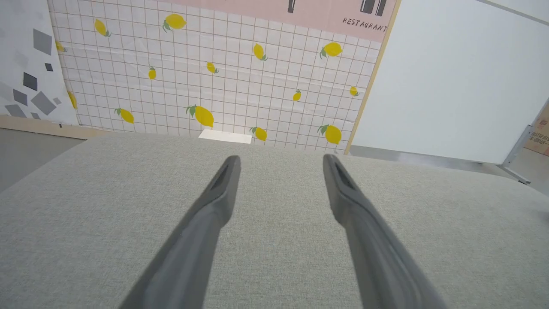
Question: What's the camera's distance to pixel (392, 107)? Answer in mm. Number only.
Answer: 1068

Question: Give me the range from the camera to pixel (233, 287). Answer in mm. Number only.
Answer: 190

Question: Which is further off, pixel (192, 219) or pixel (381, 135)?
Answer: pixel (381, 135)

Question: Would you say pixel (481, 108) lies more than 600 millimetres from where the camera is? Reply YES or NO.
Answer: YES

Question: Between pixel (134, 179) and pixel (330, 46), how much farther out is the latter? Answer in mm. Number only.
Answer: 499

